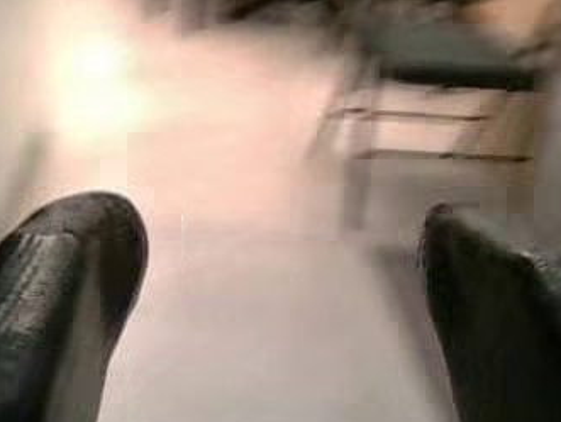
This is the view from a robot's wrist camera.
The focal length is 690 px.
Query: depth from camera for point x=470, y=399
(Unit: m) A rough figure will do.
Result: 0.08m.
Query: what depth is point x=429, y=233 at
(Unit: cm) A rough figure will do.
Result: 10cm.
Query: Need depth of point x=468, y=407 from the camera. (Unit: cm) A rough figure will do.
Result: 9cm.
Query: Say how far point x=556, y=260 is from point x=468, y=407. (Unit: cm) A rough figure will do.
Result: 2cm.
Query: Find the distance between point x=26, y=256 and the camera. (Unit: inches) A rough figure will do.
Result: 3in.
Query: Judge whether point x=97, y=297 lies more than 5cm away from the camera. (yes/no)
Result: Yes.
